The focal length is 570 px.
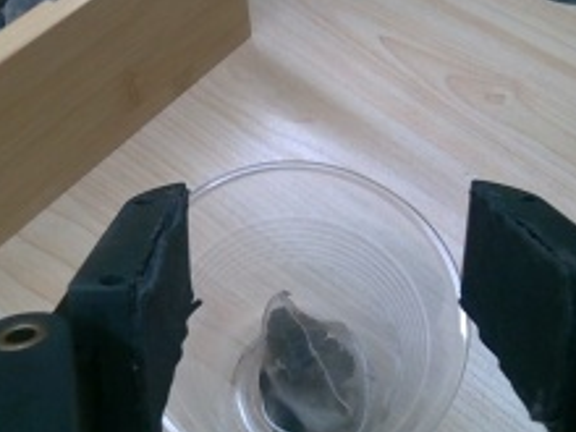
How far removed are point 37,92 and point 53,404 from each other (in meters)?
0.166

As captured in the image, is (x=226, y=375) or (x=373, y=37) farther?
(x=373, y=37)

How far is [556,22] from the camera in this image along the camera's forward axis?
0.911ft

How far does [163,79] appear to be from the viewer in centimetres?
24.7

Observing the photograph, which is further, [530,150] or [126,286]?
[530,150]

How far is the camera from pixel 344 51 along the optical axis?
273 millimetres

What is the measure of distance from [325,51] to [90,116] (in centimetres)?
11.6

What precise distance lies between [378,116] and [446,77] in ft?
0.132

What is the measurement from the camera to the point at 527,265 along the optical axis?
0.272 feet

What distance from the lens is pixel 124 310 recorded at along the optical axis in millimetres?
71

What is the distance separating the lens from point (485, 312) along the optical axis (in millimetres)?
97

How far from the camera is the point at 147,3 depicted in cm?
21.3

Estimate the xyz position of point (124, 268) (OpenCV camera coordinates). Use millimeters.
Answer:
(-22, 7, 75)

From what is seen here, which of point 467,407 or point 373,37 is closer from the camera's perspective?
point 467,407

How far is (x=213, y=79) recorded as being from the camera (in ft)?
0.876

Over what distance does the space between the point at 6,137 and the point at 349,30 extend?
166 millimetres

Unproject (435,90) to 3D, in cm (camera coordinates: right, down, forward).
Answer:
(6.8, -5.8, 26.1)
